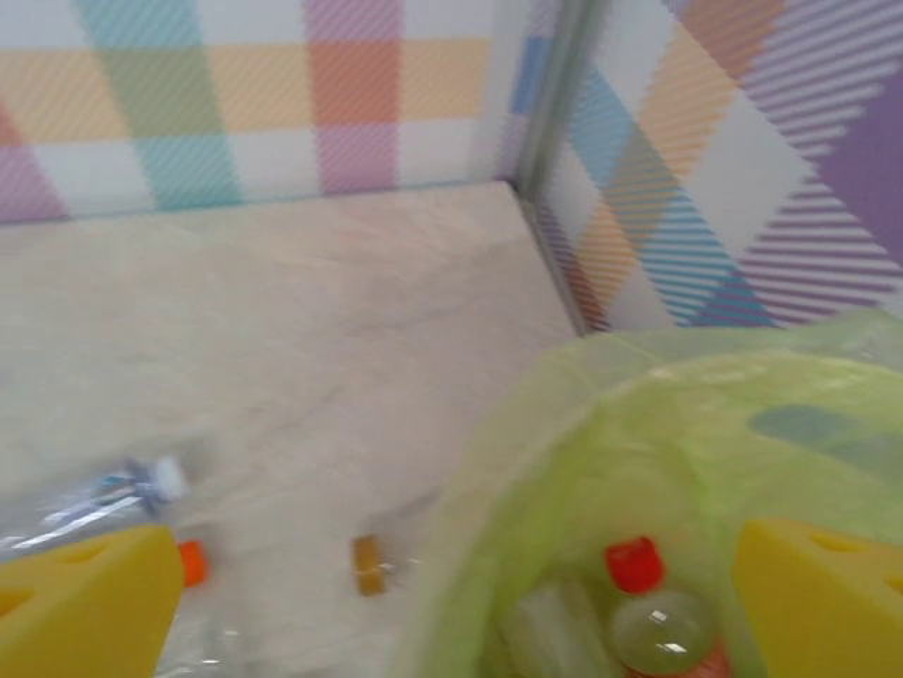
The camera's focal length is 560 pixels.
**If a sheet were pulled sideways across the picture so it covered the white cap at <171, 483> before the red-capped plastic bottle at <663, 629>, which side would it come from, left or right?**
left

**If a spotlight sweeping sideways lit the white cap at <171, 483> first and then the red cap at <635, 564>, which way was it moving, right or left?**
right

